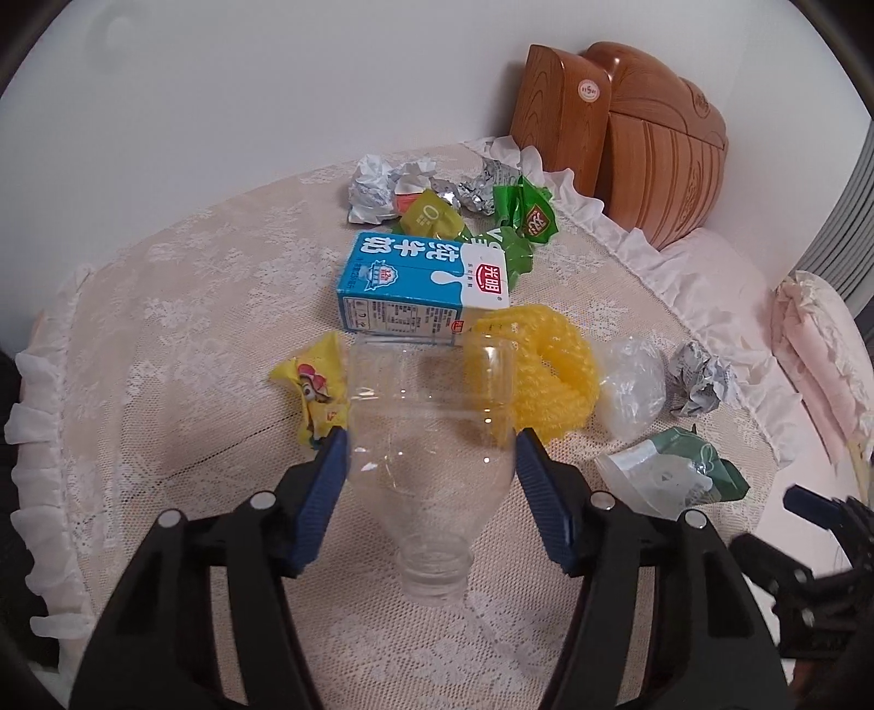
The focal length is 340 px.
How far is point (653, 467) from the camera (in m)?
0.16
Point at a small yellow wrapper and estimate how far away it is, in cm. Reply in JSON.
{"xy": [311, 382], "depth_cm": 17.5}
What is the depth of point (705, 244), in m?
1.04
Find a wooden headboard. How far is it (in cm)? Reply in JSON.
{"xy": [645, 147], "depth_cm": 46.6}
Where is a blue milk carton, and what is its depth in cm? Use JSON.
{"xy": [415, 285], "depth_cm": 20.0}
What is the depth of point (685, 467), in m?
0.14
